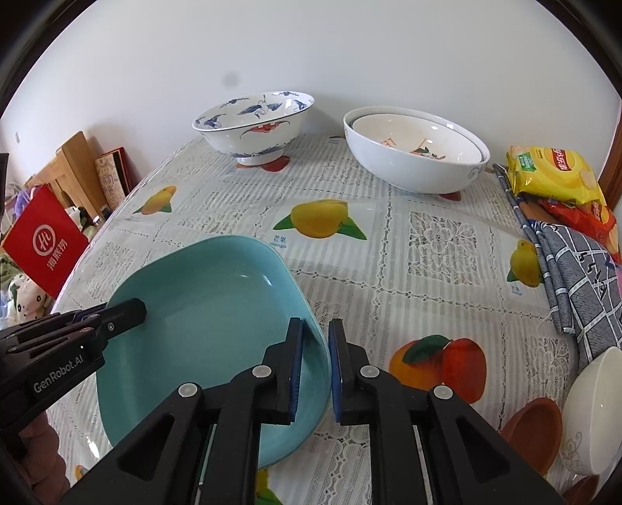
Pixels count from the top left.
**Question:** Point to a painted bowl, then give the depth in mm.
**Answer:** 253,124, 230 mm

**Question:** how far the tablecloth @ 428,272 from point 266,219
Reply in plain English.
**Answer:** Roughly 165 mm.

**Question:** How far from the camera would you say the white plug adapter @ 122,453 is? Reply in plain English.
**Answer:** I don't see the white plug adapter anywhere in the frame.

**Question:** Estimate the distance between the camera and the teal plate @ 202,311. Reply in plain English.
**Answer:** The teal plate @ 202,311 sits about 145 mm away.

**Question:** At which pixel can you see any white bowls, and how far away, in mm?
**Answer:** 416,155, 195 mm

